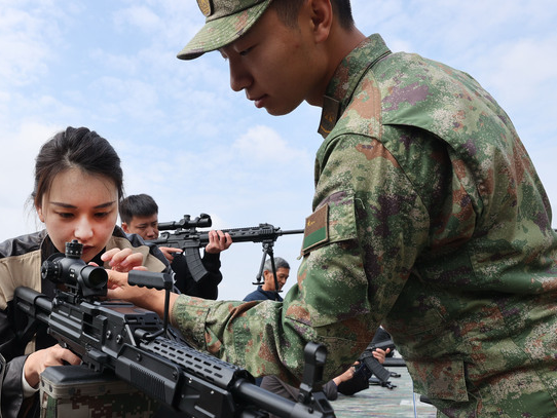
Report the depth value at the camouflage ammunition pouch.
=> The camera is 1023mm from the camouflage ammunition pouch.
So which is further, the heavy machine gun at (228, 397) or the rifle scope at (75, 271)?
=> The rifle scope is the more distant one.
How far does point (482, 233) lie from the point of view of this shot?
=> It's about 918mm away.
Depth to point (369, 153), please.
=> Close to 884mm.
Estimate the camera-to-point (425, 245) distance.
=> That's 929mm.
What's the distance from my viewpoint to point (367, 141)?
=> Close to 888mm.
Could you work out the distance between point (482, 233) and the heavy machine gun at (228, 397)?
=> I'd say 434mm.
